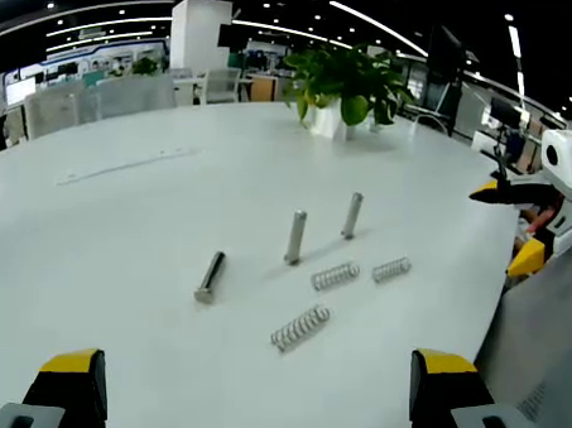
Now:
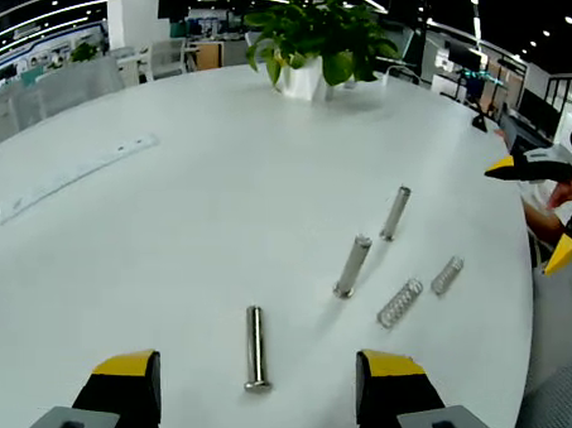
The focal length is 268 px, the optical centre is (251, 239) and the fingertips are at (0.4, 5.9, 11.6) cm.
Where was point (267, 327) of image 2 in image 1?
[225, 267]
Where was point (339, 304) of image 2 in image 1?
[286, 269]
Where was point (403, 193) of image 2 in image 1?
[356, 198]
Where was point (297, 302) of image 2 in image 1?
[256, 262]
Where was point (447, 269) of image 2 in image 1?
[392, 264]
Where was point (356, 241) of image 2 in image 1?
[295, 214]
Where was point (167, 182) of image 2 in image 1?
[193, 180]
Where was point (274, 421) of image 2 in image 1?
[210, 322]
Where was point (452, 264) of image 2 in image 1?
[399, 263]
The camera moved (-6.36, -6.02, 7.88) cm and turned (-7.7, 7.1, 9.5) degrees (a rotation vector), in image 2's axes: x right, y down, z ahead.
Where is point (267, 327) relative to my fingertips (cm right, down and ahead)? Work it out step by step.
In image 1: (225, 267)
Lens distortion: small
Without the rotation = (225, 267) rotated by (7.7, -7.1, -9.5) degrees = (193, 238)
Shift in y = 238 − 327 = -89 px
Pixels from centre = 238 − 239 = -1 px
Depth = (focal length × move down − pixels from centre × move ahead) / shift = (268 × (-6.02) − (-1) × 7.88) / (-89) = (-1613.36 − (-7.88)) / (-89) = -1605.48 / (-89) = 18.0 cm
Right of the camera ≈ 1.1 cm
Down from the camera ≈ 6.1 cm
Offset = (right, down, depth) − fingertips = (1.1, 6.1, 18.0) − (0.4, 5.9, 11.6) = (0.7, 0.2, 6.4) cm
Between the fingers? no
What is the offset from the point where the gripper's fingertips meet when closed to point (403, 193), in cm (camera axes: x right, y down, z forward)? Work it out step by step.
In image 1: (356, 198)
Lens distortion: too large to triangulate
Depth by eye ≈ 20.6 cm
Right of the camera ≈ 13.3 cm
Down from the camera ≈ -4.0 cm
Offset = (right, down, depth) − fingertips = (13.3, -4.0, 20.6) − (0.4, 5.9, 11.6) = (12.9, -9.9, 9.0) cm
Between the fingers? no
